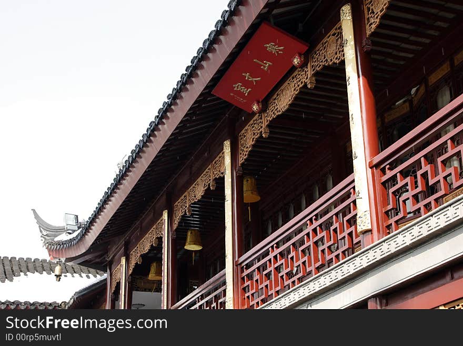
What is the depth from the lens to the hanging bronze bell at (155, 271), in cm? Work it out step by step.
Opposite edges: (155, 261), (155, 280)
Physical span across the line of sight ≈ 39.5 cm
Span in the image = 280 - 261 = 19 px
Focal length ≈ 700 px
Distance = focal length × physical span / span in the image = 700 × 39.5 / 19 = 1455.3 cm
